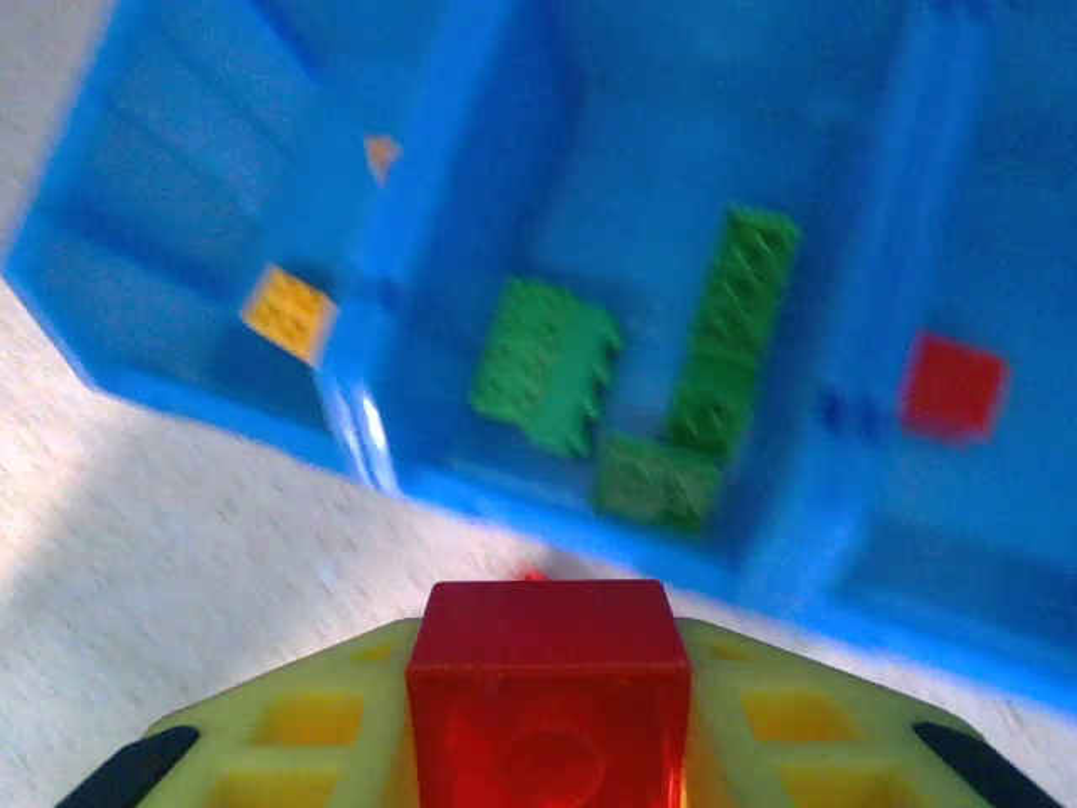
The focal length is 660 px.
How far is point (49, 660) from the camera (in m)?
0.338
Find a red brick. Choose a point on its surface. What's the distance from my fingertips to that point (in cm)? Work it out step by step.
Where the fingertips would meet: pixel (550, 655), depth ≈ 9.3 cm
Red brick: pixel (549, 674), depth ≈ 7.0 cm
Ahead = object depth - fingertip depth = 7.0 - 9.3 = -2.3 cm
Right of the fingertips ≈ 0.0 cm
Down from the fingertips ≈ -0.6 cm
Total distance = sqrt(ahead^2 + right^2 + down^2) = sqrt((-2.3)^2 + 0.0^2 + (-0.6)^2) = 2.4 cm
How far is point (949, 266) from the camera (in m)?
0.288
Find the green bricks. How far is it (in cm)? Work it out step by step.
Location: (544, 362)
Edges: (525, 436), (570, 293)
Span in pixels = sqrt((570 - 525)^2 + (436 - 293)^2) = 150 px
Real span ≈ 6.7 cm
Distance = focal length * real span / span in pixels = 660 * 6.7 / 150 = 29.5 cm
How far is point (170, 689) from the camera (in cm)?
32.3
